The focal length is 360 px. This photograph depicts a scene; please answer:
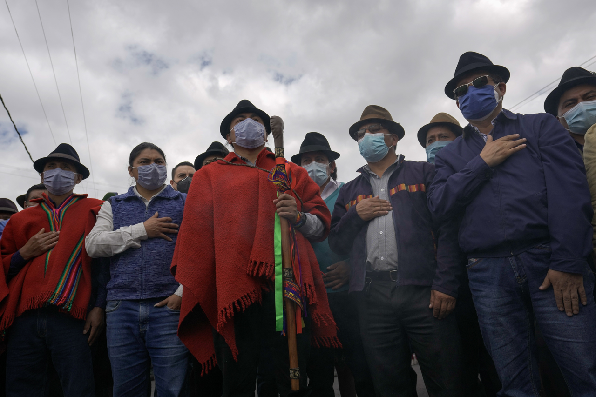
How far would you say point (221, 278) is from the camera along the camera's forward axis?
7.68ft

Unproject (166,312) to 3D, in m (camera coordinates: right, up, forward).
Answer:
(-1.07, -0.93, 2.90)

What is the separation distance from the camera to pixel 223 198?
2576mm

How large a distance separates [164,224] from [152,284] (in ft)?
1.68

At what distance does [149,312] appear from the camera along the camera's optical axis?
9.41 feet

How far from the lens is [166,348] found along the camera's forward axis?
283cm

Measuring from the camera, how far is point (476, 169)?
239cm

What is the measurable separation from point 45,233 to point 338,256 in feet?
9.41

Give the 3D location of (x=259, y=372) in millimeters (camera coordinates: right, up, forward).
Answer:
(-371, -1657, 3404)

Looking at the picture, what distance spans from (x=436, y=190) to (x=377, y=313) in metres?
1.02

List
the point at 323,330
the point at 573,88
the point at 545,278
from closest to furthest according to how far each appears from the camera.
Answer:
the point at 545,278
the point at 323,330
the point at 573,88

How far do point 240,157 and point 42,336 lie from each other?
2.34m

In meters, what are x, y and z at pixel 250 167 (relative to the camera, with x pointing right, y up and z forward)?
(-0.37, 0.24, 2.79)

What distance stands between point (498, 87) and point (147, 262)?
126 inches

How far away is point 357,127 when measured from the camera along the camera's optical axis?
11.5 feet

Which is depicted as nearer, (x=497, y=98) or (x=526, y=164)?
(x=526, y=164)

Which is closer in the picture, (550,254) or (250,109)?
(550,254)

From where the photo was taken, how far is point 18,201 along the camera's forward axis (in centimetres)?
655

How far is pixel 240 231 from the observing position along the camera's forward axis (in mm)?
2453

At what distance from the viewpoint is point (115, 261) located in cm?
309

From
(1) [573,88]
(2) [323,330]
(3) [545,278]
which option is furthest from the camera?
(1) [573,88]

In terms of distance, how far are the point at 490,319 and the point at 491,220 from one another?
0.63 metres

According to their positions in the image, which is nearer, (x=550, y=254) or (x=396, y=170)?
(x=550, y=254)
